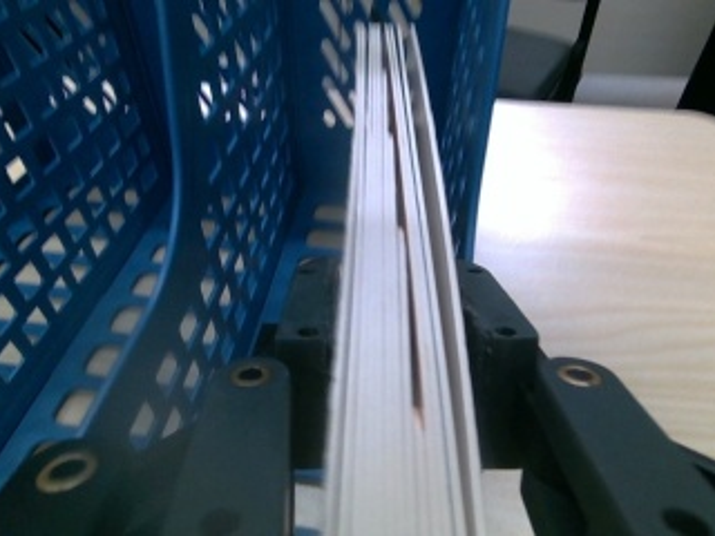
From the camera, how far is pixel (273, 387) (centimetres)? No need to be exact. about 7 centimetres
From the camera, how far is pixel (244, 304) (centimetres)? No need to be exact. about 21 centimetres
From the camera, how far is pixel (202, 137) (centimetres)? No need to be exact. about 15 centimetres
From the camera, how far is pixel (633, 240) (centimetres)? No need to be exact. about 28 centimetres
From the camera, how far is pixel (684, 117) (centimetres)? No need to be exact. about 39 centimetres
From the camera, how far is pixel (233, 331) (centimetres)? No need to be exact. about 19 centimetres
